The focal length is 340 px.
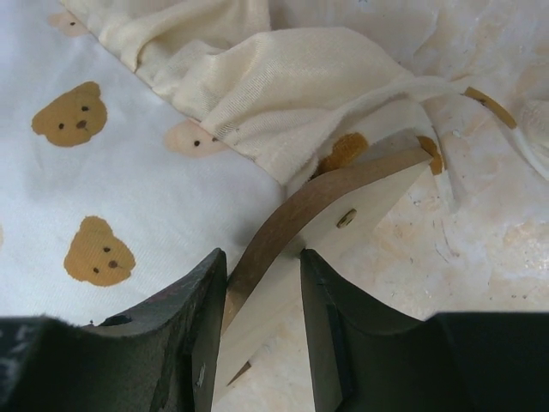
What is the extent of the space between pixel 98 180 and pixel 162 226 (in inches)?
1.73

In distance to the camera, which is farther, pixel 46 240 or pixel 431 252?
pixel 431 252

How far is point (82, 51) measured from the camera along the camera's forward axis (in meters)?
0.192

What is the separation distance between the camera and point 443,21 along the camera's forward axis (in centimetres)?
19.7

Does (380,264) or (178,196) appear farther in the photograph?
(380,264)

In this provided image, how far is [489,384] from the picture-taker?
0.030m

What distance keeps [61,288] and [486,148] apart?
9.84 inches

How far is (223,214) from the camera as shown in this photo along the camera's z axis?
0.156m

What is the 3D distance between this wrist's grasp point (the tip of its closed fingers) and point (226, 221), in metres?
0.024

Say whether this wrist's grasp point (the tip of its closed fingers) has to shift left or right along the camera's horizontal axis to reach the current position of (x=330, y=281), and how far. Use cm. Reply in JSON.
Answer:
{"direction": "right", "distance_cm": 2.1}

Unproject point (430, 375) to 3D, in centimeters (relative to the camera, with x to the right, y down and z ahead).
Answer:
(1.8, 1.9, 3.9)

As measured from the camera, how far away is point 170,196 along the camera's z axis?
161 mm

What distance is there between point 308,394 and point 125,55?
34.3cm

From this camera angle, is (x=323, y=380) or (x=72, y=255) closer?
(x=323, y=380)

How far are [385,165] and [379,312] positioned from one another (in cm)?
10.1

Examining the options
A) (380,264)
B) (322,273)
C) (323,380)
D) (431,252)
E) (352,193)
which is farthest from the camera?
(380,264)

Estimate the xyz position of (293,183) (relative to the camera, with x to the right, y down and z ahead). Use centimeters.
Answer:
(0.9, -1.2, 15.5)

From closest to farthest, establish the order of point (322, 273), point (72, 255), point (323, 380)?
point (323, 380), point (322, 273), point (72, 255)

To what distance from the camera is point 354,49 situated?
0.159 meters

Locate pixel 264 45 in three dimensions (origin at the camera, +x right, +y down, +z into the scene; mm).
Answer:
(-5, -76, 155)

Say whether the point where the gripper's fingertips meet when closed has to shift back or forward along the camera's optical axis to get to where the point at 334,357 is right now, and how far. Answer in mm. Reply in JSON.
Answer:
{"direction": "back", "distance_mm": 76}

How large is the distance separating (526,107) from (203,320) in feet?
0.649

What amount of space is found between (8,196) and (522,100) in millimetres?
284

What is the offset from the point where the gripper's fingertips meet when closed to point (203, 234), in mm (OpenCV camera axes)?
(-29, -8, 8)

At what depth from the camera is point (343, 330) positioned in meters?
0.068

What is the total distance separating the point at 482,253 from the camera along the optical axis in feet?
0.697

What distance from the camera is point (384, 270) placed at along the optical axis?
25.9cm
